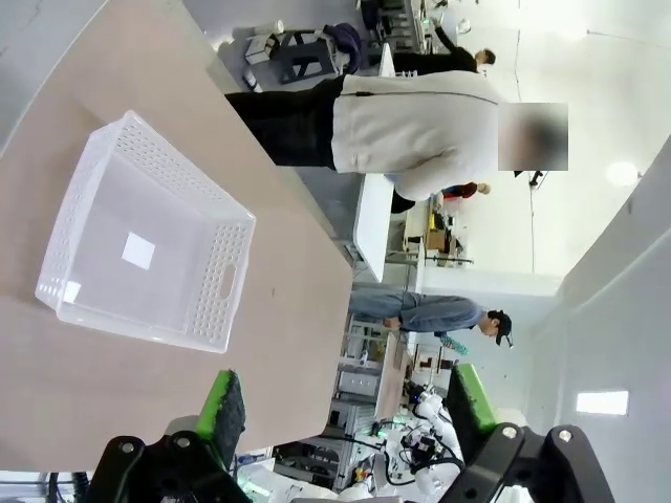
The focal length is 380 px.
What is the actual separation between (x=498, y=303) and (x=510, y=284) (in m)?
0.32

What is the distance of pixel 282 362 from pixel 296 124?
81.3 centimetres

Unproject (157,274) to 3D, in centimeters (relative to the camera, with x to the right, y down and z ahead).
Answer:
(-23.7, 2.3, 47.2)

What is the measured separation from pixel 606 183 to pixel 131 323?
16.152 ft

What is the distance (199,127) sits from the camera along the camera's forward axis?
1.707ft

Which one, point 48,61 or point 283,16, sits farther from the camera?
point 283,16

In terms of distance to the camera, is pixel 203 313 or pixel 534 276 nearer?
pixel 203 313

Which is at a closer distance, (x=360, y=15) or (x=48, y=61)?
(x=48, y=61)

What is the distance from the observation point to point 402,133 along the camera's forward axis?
3.724ft

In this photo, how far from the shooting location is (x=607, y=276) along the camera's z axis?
2762 mm

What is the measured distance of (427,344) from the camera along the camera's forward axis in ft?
11.38

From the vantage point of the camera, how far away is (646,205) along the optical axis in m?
2.12

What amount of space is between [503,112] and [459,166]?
0.23 meters

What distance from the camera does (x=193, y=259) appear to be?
21.36 inches

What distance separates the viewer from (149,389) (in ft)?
1.48

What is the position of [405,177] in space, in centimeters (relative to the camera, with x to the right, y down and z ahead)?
(23.6, -26.6, 124.1)

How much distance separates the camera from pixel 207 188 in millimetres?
473
